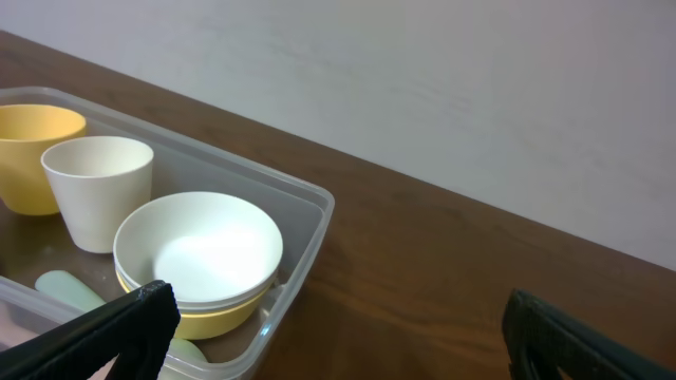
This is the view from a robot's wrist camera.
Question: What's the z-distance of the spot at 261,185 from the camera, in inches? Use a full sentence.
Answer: The z-distance from the camera to the spot at 261,185 is 12.1 in.

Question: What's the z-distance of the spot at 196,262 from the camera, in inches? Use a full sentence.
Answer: The z-distance from the camera to the spot at 196,262 is 10.4 in.

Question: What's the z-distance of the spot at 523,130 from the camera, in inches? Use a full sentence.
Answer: The z-distance from the camera to the spot at 523,130 is 20.7 in.

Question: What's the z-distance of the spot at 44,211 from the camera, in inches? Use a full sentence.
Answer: The z-distance from the camera to the spot at 44,211 is 12.0 in.

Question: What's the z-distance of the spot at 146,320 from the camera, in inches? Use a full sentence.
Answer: The z-distance from the camera to the spot at 146,320 is 3.2 in.

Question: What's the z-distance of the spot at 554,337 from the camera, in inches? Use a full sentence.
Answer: The z-distance from the camera to the spot at 554,337 is 2.9 in.

